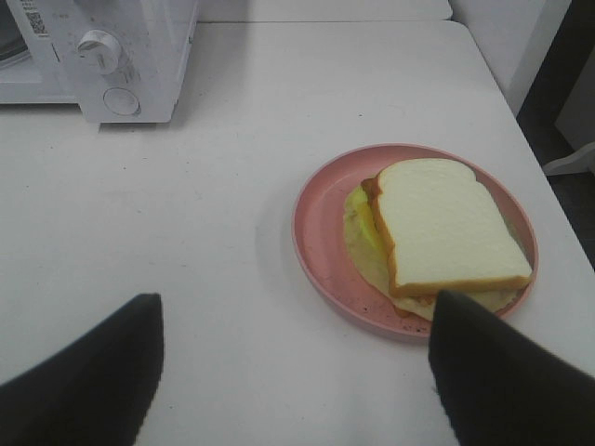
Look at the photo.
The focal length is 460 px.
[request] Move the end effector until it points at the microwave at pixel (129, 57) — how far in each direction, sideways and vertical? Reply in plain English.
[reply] Needs 15.4 cm left and 4.5 cm up to point at the microwave at pixel (129, 57).
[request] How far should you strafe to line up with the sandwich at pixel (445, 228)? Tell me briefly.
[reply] Close to 12.5 cm right.
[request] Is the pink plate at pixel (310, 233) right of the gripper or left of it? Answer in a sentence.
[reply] I'd say right.
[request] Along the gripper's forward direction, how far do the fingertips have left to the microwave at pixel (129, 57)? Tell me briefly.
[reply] The microwave at pixel (129, 57): 37.5 cm.
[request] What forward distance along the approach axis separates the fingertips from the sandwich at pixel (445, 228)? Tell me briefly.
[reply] Close to 24.3 cm.
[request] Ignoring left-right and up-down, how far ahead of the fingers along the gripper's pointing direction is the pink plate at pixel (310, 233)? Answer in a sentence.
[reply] The pink plate at pixel (310, 233) is 28.9 cm ahead.
